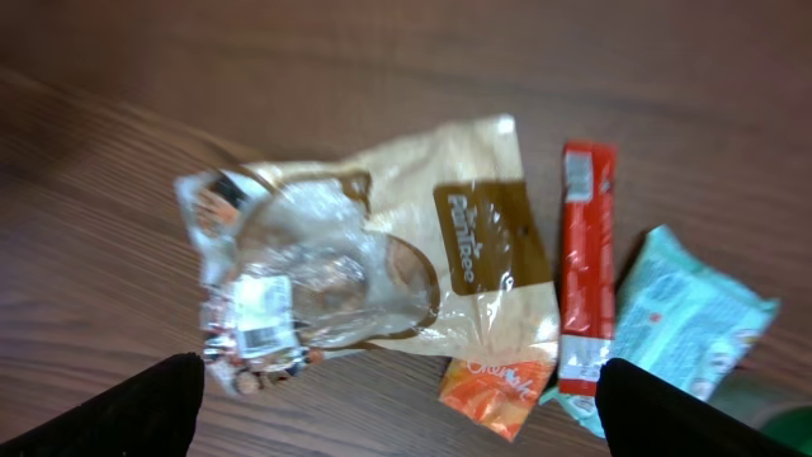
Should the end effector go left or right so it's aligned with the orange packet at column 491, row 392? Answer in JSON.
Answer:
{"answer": "right"}
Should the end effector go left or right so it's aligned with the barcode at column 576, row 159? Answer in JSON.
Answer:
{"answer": "right"}
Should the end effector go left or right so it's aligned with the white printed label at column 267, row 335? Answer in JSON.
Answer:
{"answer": "left"}
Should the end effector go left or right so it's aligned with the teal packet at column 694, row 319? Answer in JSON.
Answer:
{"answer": "right"}
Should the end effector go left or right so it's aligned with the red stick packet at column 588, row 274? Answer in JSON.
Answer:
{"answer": "right"}
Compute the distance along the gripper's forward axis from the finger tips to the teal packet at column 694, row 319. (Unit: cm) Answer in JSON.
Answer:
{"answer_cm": 11.9}
